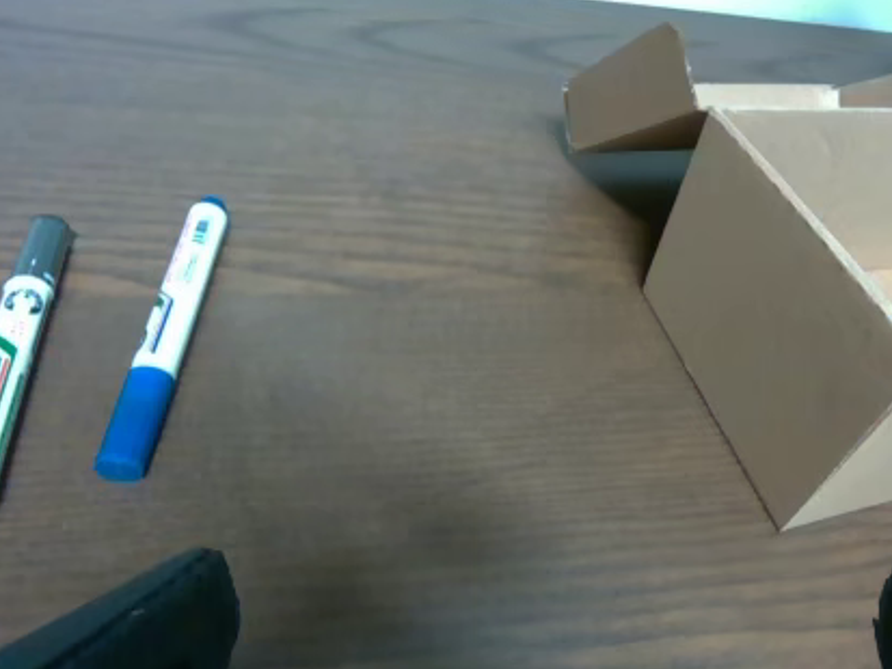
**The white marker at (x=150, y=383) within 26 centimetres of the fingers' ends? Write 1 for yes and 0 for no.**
1

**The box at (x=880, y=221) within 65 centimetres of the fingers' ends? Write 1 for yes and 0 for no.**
1

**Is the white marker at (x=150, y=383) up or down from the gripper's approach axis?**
down

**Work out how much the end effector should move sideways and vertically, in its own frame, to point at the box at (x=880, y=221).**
17.6 centimetres right and 3.3 centimetres down

